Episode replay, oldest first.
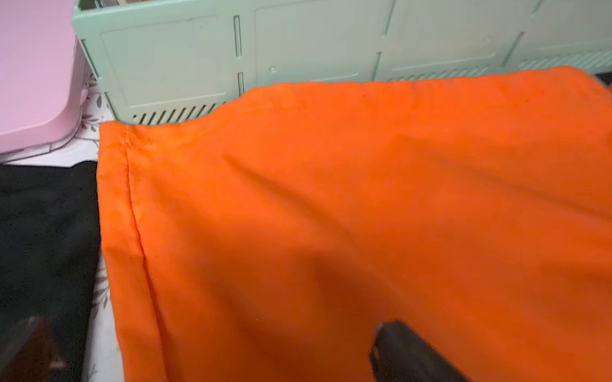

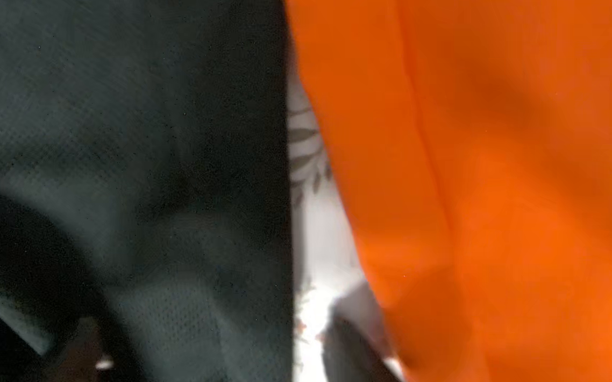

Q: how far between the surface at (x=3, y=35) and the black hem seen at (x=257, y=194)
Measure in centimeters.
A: 7.1 cm
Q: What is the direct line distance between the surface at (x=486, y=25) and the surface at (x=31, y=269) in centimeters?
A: 11.8 cm
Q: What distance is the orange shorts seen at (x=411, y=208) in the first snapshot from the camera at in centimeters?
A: 20.5 cm
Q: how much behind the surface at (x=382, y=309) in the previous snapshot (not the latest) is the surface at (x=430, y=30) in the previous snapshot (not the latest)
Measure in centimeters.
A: 3.2 cm
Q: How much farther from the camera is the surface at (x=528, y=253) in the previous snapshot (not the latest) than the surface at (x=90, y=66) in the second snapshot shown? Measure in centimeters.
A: 12.6 cm
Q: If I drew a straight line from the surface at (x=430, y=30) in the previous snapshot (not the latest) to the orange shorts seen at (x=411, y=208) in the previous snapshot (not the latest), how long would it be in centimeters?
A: 9.0 cm
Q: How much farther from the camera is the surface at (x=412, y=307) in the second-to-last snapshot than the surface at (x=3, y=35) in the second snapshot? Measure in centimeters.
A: 11.1 cm
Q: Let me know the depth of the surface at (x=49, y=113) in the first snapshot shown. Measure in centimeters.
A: 19.6 cm
